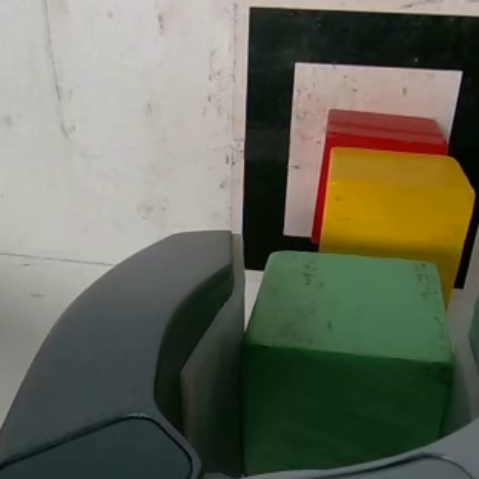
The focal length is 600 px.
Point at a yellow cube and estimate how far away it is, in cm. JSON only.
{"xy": [396, 204], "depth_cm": 15.7}
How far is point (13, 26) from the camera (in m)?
0.235
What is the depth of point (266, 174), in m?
0.248
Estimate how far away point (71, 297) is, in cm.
29.5
